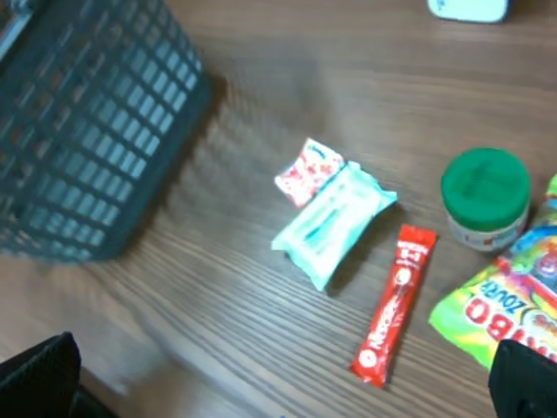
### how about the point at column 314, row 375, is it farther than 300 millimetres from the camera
yes

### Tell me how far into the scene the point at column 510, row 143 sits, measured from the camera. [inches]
About 16.8 inches from the camera.

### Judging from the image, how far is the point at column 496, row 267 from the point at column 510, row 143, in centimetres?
My estimate is 13.9 centimetres.

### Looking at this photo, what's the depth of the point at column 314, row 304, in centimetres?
Estimated at 45.3 centimetres.

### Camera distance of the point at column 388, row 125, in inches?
Somewhere near 19.5 inches.

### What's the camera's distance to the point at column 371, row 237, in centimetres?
That's 45.3 centimetres.

